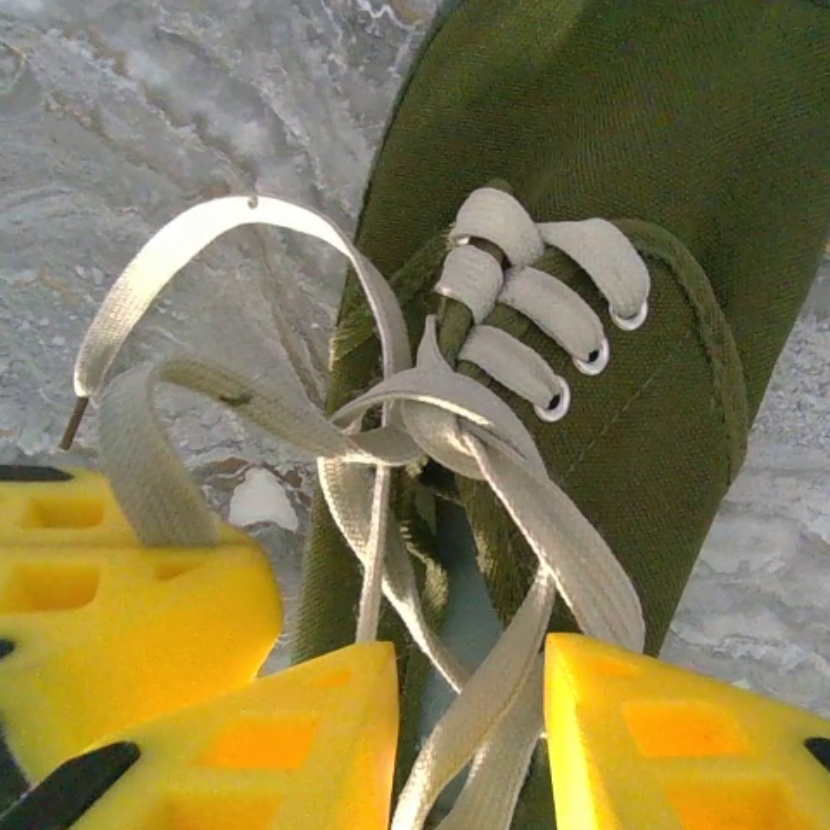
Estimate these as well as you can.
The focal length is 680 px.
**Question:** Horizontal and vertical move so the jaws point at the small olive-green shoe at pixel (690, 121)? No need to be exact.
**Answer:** 2 inches right, 3 inches up

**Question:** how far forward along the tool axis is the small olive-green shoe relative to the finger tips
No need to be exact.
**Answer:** 3 inches

